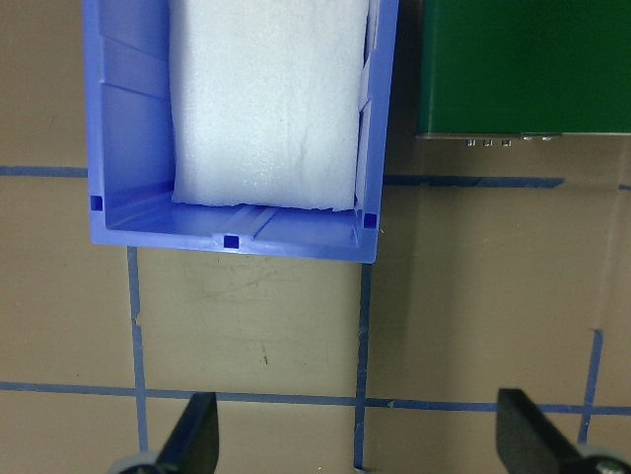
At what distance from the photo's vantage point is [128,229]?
34.0cm

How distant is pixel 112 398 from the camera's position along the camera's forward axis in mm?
535

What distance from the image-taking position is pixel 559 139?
1.428 feet

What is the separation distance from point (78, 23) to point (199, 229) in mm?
249

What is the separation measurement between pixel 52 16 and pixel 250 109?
0.698ft

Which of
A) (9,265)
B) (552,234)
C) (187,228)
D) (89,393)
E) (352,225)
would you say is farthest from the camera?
(89,393)

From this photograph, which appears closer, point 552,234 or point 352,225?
point 352,225

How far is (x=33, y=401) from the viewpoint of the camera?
0.541m

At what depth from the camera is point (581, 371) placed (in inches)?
19.61

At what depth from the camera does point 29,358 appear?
526 millimetres

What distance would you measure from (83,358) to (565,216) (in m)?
0.539

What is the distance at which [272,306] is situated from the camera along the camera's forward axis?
1.621 feet

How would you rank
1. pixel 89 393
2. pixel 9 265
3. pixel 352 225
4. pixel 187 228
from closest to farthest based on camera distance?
pixel 187 228 < pixel 352 225 < pixel 9 265 < pixel 89 393

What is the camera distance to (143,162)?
385 mm

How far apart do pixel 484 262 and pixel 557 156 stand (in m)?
0.122

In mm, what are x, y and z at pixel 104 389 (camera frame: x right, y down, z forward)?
(-254, 177, 532)

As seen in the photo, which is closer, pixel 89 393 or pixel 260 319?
pixel 260 319

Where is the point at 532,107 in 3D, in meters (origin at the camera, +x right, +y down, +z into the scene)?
(0.163, -0.101, 0.359)

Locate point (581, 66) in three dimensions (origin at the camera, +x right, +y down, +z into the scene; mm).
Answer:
(195, -129, 349)

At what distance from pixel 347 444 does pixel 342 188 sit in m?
0.310

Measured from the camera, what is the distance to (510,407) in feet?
0.415

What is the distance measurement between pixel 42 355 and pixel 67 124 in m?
0.265

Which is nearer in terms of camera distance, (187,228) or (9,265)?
(187,228)
